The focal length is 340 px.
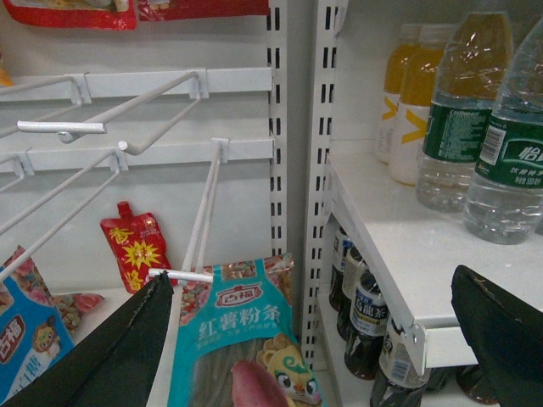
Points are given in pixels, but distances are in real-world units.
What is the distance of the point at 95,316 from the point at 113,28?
434 mm

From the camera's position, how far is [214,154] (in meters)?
0.481

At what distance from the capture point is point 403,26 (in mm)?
455

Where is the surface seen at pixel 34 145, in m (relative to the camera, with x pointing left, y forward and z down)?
(0.342, 0.464, -0.092)

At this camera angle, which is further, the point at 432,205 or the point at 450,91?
the point at 432,205

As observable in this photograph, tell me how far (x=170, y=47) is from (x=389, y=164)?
1.066 ft

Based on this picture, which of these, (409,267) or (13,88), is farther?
(13,88)

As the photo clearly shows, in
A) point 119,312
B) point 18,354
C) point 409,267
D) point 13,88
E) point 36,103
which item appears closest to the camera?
point 119,312

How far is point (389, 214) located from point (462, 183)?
81mm

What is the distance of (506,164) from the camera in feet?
0.961

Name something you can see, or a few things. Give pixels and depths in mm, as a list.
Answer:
- teal snack bag (242, 340): 463 mm

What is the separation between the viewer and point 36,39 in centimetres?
40.8

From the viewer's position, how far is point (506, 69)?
284 millimetres

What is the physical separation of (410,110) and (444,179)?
0.304ft

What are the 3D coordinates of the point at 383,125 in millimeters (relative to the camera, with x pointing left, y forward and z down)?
(-141, 477, -121)

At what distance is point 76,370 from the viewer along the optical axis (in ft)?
0.210

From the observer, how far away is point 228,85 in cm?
44.5

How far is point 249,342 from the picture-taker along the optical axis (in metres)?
0.458
